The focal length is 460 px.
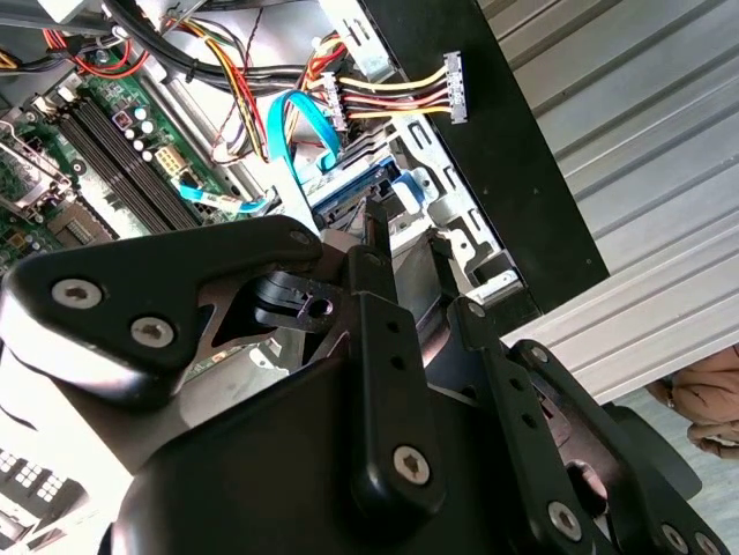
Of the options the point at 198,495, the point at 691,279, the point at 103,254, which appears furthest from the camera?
the point at 691,279

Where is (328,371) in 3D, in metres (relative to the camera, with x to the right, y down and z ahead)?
(-0.007, 0.018, 0.083)

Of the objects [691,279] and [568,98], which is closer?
[568,98]

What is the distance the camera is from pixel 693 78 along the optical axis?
0.347 metres

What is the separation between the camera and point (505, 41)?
13.21 inches

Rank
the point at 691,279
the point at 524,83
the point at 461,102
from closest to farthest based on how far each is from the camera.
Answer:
the point at 461,102 < the point at 524,83 < the point at 691,279

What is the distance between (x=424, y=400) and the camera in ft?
0.258

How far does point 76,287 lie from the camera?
0.069 meters

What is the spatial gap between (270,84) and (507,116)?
16.4 centimetres

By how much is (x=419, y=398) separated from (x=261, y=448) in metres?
0.028

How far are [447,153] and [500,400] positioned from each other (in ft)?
0.445

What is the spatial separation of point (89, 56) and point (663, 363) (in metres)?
0.564

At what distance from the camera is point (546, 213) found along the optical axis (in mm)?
204

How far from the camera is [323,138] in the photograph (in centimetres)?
25.2

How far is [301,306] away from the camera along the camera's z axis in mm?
112

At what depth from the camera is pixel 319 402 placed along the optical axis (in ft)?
0.249

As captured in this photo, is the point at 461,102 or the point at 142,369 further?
the point at 461,102

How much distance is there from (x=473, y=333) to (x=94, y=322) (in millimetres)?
86

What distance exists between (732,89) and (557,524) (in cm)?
42.1

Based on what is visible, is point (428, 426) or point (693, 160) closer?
point (428, 426)

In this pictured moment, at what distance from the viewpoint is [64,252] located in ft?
0.238

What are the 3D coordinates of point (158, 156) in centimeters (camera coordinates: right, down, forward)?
(-15.6, -8.9, 33.9)

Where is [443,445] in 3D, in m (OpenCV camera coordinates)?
(0.013, 0.030, 0.080)
